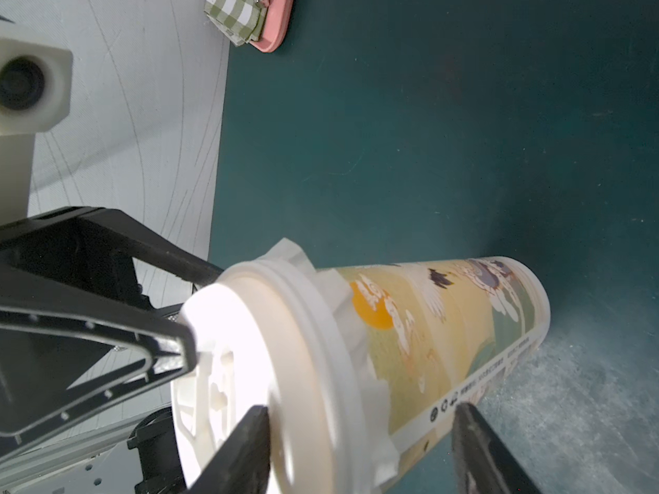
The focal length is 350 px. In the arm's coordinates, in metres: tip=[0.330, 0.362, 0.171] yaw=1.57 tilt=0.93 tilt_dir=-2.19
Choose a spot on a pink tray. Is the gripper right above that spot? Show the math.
Pink tray: pixel (286, 2)
Going straight down, the gripper lands at: (352, 430)
Error right in the picture ≈ -0.265 m
Error up in the picture ≈ 0.291 m
Picture right, in the arm's axes = (cos(yaw), sin(yaw)) = (cos(1.57), sin(1.57)) = (0.001, 1.000)
Picture up, in the arm's axes = (-sin(yaw), cos(yaw)) = (-1.000, 0.001)
Move = error right × picture right + error up × picture up = -0.265 × (0.001, 1.000) + 0.291 × (-1.000, 0.001) = (-0.291, -0.265) m
New position = tip + move = (0.330, 0.362) + (-0.291, -0.265) = (0.039, 0.097) m
Length of the move = √((-0.291)² + (-0.265)²) = 0.394 m
Lined up (within 0.02 m)? 0.394 ≥ 0.02, so no
